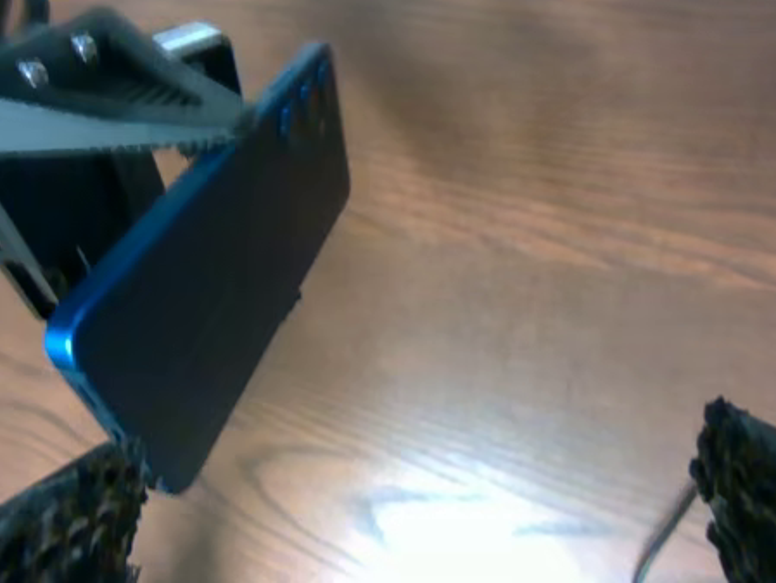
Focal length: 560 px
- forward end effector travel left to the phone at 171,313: 5.4 cm
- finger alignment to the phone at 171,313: Left: 5.8 cm; up: 0.1 cm
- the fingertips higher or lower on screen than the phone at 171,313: Lower
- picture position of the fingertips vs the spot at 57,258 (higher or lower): Lower
